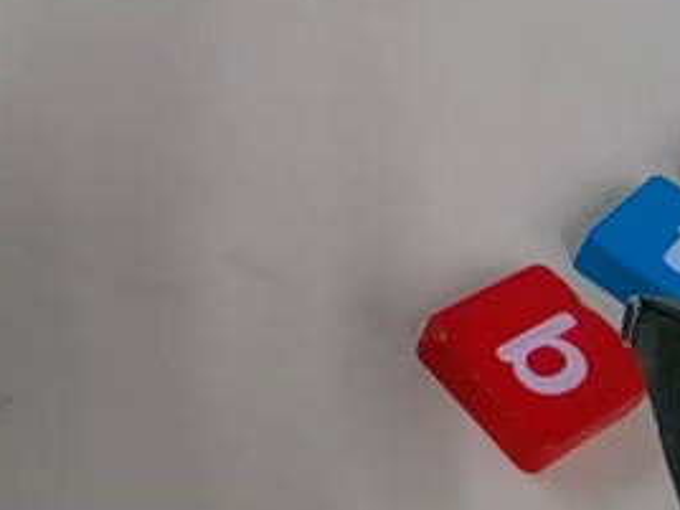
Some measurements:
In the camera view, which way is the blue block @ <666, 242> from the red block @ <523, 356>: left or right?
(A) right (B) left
A
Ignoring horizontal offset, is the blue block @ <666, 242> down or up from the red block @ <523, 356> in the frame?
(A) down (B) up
B
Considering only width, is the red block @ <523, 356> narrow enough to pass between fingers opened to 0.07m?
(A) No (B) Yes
B
